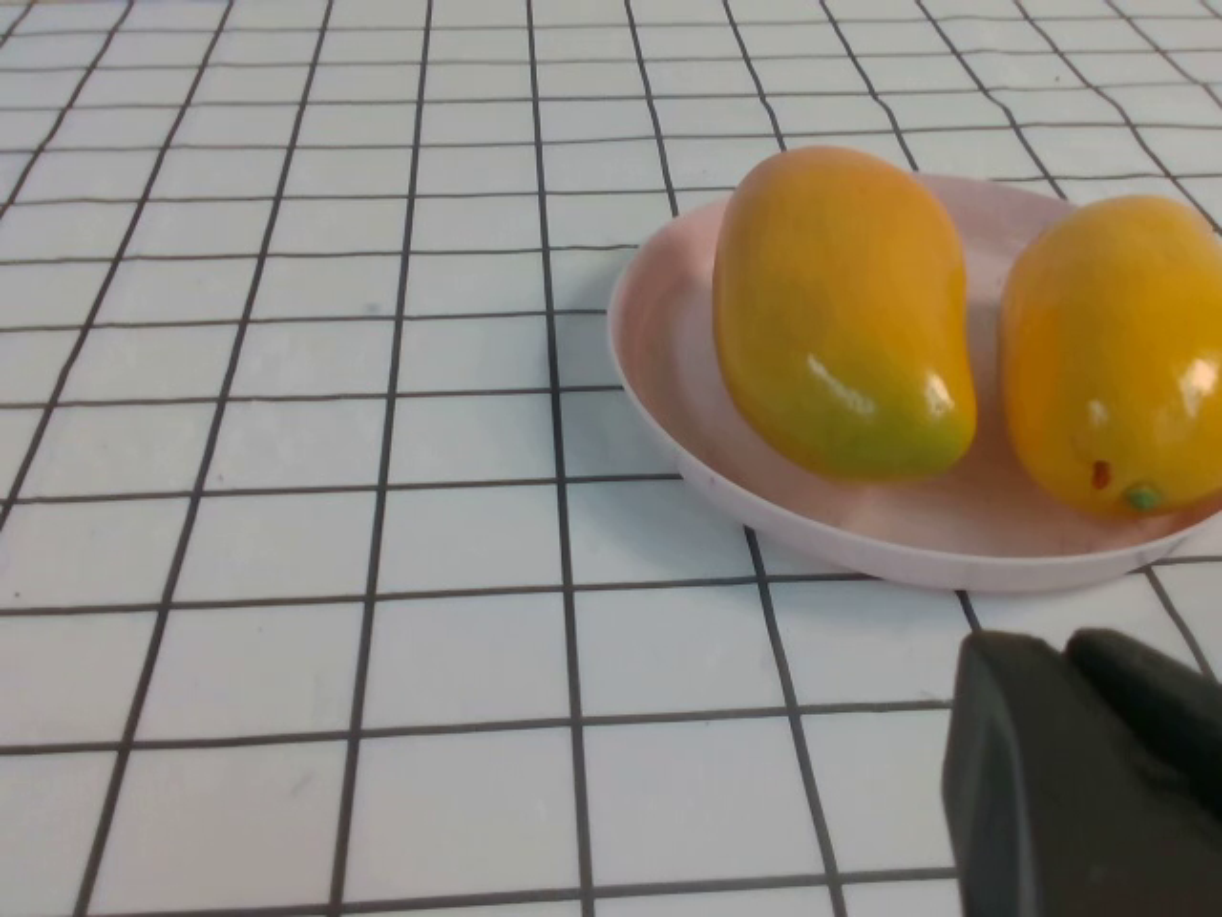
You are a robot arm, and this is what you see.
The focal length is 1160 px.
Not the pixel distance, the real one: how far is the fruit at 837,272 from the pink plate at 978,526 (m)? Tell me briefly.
Just about 0.076 m.
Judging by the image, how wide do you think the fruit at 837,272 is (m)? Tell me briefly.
Somewhere near 0.064 m.
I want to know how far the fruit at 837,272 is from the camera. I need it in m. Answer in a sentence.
The depth is 0.288 m.
